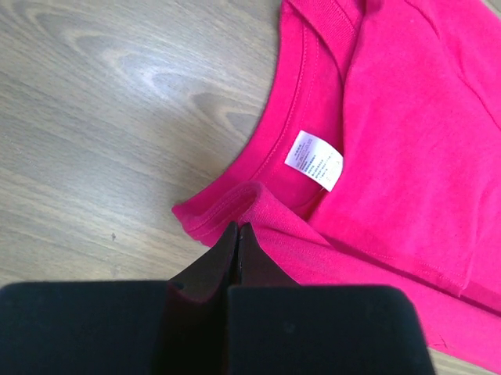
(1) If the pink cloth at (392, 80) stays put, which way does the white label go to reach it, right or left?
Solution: right
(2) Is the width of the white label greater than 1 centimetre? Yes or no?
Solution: yes
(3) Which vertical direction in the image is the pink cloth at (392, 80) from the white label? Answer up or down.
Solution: up
